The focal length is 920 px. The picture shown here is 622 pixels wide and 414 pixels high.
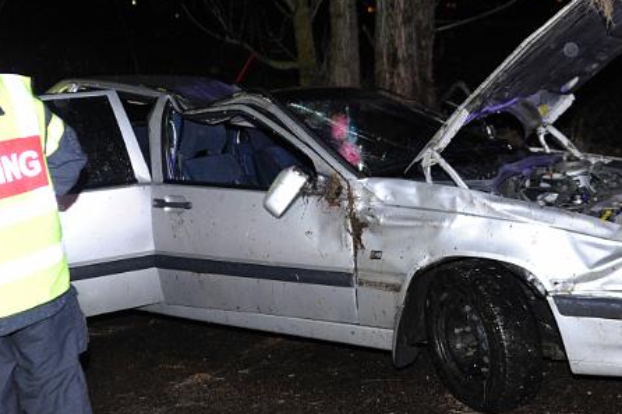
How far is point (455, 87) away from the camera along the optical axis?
5532mm

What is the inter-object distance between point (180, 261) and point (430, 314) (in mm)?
1565

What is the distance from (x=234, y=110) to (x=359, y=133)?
0.72 meters

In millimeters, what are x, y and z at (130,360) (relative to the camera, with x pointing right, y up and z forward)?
(-1061, -903, 5559)

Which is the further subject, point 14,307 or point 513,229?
point 513,229

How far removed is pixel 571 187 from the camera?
482 centimetres

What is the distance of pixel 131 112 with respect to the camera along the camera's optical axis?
19.9ft

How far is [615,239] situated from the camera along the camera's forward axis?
13.0ft

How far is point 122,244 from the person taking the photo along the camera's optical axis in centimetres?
533

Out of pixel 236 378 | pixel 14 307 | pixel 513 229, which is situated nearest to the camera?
pixel 14 307

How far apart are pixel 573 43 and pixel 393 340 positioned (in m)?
1.77

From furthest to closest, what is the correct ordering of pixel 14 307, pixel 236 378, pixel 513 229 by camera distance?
pixel 236 378 > pixel 513 229 > pixel 14 307

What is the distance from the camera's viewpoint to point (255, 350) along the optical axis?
5582 mm

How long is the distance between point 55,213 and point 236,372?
210 cm

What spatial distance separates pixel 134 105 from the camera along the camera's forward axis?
6158 millimetres

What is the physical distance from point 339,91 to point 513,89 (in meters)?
1.41

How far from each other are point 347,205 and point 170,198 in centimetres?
122

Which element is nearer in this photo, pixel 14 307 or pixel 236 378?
pixel 14 307

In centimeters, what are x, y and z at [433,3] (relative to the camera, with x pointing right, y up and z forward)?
(119, 199, 879)

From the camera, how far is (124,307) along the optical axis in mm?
5347

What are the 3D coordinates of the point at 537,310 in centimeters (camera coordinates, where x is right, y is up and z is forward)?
(105, -48, 419)

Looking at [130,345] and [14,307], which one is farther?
[130,345]

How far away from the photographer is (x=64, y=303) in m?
3.46
